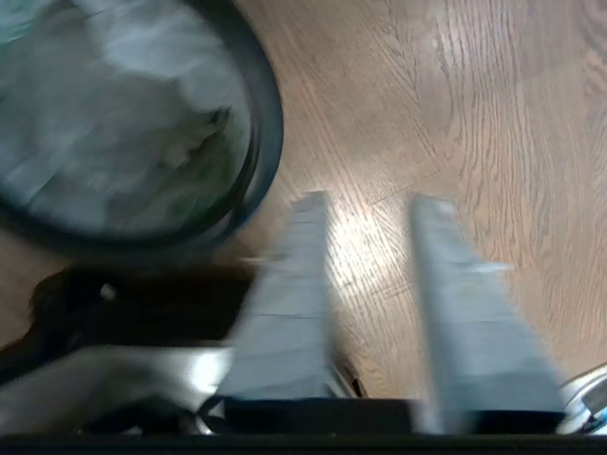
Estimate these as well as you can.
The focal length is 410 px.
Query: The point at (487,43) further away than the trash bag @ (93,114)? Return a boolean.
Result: true
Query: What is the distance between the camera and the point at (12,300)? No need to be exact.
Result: approx. 69 cm
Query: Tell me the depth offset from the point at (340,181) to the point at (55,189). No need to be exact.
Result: approx. -36 cm
